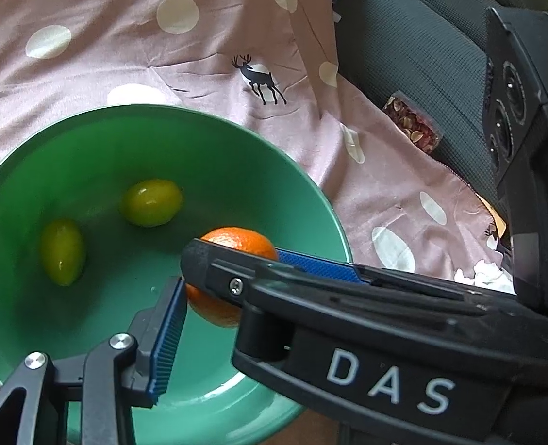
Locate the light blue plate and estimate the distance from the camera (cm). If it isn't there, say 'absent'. absent
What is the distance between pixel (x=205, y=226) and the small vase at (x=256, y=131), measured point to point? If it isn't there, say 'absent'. absent
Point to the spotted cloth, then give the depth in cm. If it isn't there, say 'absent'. (x=69, y=14), 27.2 centimeters
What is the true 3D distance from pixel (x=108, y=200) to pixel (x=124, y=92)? Around 17.3 centimeters.
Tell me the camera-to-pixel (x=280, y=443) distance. Around 15.1 centimeters.
